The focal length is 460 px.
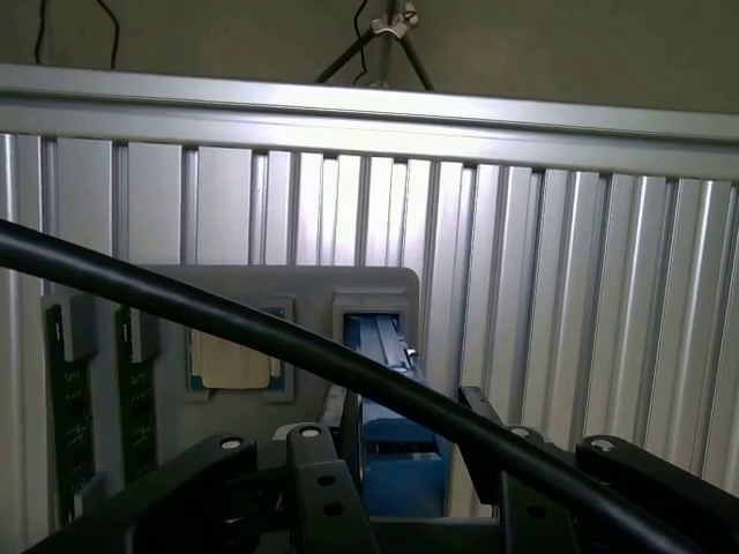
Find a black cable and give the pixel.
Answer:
[208, 312]

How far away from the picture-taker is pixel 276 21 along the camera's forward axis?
1078mm

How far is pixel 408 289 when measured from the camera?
0.855ft

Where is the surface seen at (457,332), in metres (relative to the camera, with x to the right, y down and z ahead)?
(0.053, 0.030, 0.271)

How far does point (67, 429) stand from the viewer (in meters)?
0.24

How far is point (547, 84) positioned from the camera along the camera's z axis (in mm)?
1113

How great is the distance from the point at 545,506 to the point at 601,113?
250 mm

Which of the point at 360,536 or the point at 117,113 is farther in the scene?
the point at 117,113

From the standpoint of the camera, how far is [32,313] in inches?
10.36

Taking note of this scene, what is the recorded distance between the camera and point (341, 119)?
25.8 centimetres

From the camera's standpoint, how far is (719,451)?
0.28m

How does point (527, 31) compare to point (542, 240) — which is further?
point (527, 31)

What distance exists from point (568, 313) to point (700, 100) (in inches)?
47.49

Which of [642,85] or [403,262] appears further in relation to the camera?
[642,85]

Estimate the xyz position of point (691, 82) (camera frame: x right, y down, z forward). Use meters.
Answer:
(0.805, -0.499, 1.123)

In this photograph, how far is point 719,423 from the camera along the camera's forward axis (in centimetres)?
28.3

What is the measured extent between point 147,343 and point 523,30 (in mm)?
1190

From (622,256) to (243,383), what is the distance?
234 mm
